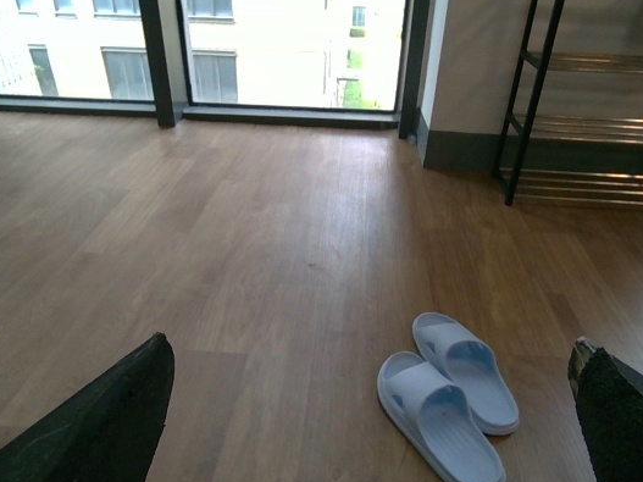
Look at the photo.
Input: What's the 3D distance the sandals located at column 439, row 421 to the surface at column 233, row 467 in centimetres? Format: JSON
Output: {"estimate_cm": 27.1}
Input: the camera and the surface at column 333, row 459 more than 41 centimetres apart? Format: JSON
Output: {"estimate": true}
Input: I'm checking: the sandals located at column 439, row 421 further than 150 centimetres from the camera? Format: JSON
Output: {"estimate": false}
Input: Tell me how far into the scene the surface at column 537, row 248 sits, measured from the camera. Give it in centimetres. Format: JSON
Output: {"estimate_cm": 106.1}
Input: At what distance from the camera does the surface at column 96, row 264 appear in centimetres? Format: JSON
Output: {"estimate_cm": 98.2}
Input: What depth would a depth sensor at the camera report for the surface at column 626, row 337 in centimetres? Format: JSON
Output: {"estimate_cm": 81.8}
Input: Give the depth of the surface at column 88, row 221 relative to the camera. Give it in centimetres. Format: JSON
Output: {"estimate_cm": 113.7}
